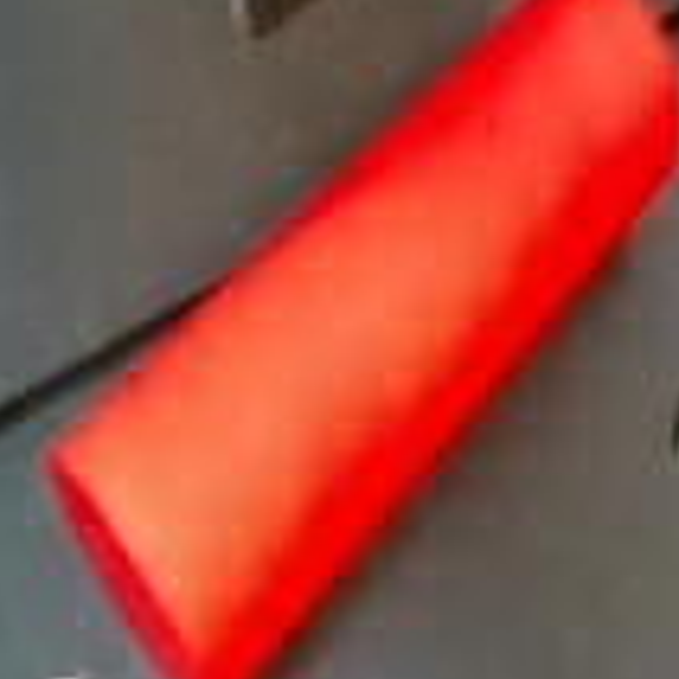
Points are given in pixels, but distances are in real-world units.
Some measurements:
[request] I'd like to know the distance between the spot at pixel (259, 220) and the spot at pixel (214, 214).
[reply] 1.1 centimetres
[request] What's the camera's distance to the spot at pixel (502, 406)?
[reply] 23.9 centimetres
[request] How far apart, point to point, are the spot at pixel (502, 406) and the spot at pixel (208, 201)?
[reply] 8.0 centimetres
[request] What's the camera depth reading for the spot at pixel (150, 253)?
[reply] 24.4 centimetres
[request] Using depth, how far is the spot at pixel (188, 669) from the spot at pixel (150, 253)?
[reply] 8.1 centimetres
[request] Which has more distance from the camera: the spot at pixel (208, 201) or the spot at pixel (188, 669)?
[reply] The spot at pixel (208, 201)
[request] From this vantage point, how far off is the spot at pixel (253, 182)?
[reply] 25.1 centimetres
